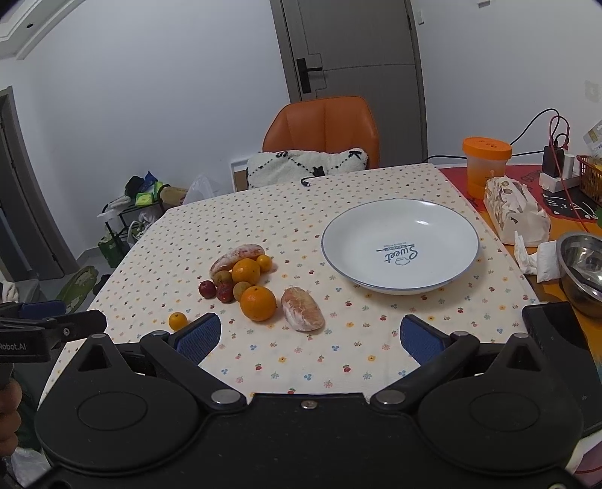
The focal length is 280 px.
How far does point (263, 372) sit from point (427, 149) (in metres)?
1.95

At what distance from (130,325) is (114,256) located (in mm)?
2117

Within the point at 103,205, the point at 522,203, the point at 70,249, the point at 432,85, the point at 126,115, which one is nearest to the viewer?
the point at 522,203

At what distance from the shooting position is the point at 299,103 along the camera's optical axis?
3.519 feet

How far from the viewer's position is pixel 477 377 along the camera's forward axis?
0.187 feet

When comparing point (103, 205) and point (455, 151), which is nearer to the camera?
point (455, 151)

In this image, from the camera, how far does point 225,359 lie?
281mm

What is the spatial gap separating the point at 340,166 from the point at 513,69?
0.79m

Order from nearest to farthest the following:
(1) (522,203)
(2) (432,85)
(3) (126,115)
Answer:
(1) (522,203) < (2) (432,85) < (3) (126,115)

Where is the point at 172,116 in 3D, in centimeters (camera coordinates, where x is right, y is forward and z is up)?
(-95.2, 163.2, 91.9)

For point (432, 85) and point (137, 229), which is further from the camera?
point (137, 229)

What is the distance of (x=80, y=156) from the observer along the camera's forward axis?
169.9 centimetres

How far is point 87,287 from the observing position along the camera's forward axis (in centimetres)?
185.5

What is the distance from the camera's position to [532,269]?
0.933 feet

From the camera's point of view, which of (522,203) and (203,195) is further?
(203,195)

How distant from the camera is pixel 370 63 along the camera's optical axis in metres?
1.48

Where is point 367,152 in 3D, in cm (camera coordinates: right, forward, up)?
(20.4, 93.2, 33.8)

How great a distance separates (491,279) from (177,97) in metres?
2.00

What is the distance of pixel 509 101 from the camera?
0.76 m

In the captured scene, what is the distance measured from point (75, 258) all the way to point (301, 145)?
9.036 ft

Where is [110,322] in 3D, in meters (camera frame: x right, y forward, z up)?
(-0.317, 0.354, -0.118)

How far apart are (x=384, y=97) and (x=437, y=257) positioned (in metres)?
1.64

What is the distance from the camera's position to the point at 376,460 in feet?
0.12
